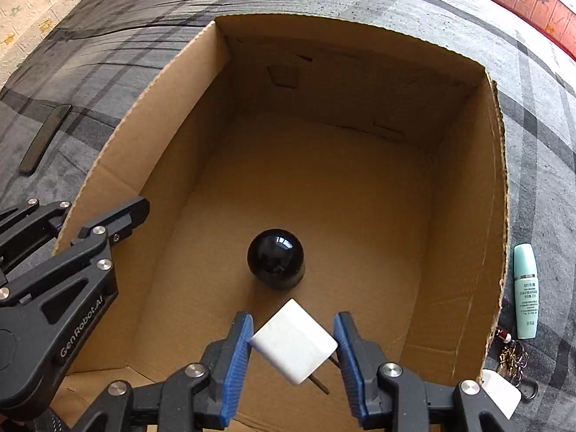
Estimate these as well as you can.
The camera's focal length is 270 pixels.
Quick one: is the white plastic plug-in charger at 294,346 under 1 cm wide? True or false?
false
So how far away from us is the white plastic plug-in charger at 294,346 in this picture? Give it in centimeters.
approx. 10.0 cm
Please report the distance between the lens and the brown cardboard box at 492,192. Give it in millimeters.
approx. 108 mm
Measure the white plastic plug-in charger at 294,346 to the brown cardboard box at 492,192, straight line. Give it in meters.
approx. 0.122 m
